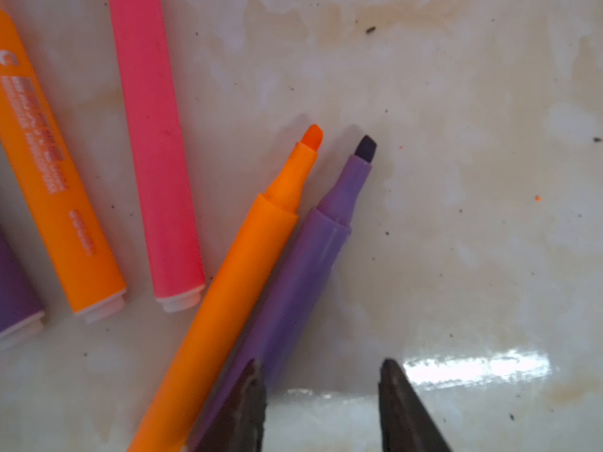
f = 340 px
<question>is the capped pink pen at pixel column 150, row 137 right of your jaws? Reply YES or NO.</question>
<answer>NO</answer>
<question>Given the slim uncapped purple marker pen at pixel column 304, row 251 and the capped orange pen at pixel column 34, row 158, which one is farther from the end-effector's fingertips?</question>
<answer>capped orange pen</answer>
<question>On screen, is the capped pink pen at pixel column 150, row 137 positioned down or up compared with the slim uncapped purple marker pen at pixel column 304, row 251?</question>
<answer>up</answer>
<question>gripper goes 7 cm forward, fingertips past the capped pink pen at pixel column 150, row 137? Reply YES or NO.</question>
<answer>YES</answer>
